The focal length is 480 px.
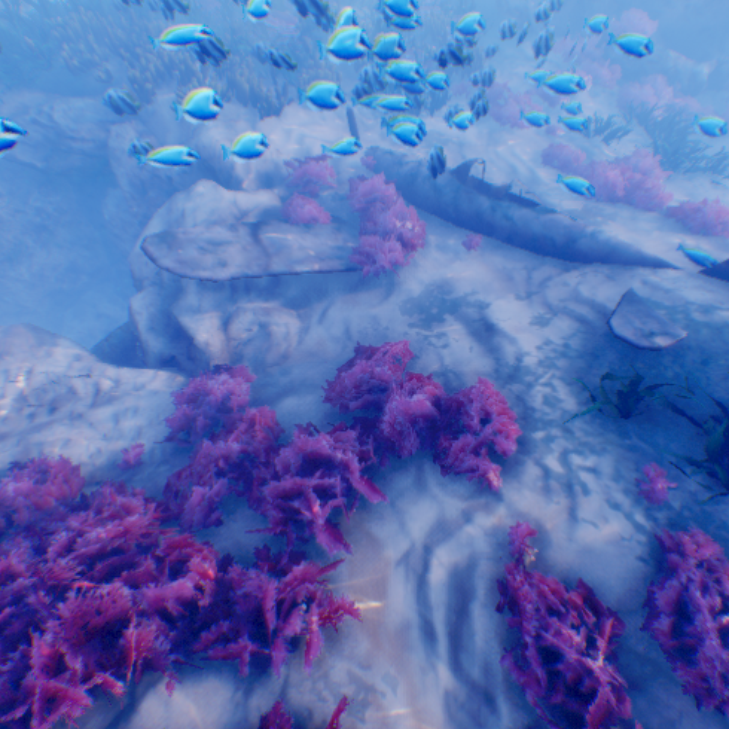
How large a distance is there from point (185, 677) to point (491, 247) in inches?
340

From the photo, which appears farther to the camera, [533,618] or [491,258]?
[491,258]

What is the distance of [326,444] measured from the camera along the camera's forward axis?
577cm

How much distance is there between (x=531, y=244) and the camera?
9.46m

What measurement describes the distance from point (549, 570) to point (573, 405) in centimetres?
219

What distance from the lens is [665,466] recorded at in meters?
5.21

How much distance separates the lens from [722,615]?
3910mm

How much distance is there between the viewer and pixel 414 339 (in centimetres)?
788

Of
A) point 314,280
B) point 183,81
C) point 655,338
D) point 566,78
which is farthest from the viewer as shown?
point 183,81

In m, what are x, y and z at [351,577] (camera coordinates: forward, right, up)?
(4.98, -0.11, -2.23)

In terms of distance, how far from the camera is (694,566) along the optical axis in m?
4.31

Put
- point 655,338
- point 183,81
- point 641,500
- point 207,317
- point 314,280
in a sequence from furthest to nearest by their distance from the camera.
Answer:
point 183,81 > point 314,280 > point 207,317 > point 655,338 > point 641,500

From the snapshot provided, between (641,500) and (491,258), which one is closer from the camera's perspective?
(641,500)

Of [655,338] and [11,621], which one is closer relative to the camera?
[11,621]

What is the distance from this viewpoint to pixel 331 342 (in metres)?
8.63

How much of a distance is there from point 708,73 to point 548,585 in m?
19.1

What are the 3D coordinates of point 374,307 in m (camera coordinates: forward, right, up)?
(8.92, 0.21, 1.06)

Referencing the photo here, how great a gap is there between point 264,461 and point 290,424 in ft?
3.32

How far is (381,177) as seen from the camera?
10.9 meters

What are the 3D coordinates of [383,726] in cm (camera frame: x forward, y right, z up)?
(401, 17, -307)

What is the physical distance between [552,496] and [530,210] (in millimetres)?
6446

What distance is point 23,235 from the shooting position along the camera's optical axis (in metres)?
14.3

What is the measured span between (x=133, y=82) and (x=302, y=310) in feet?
26.7
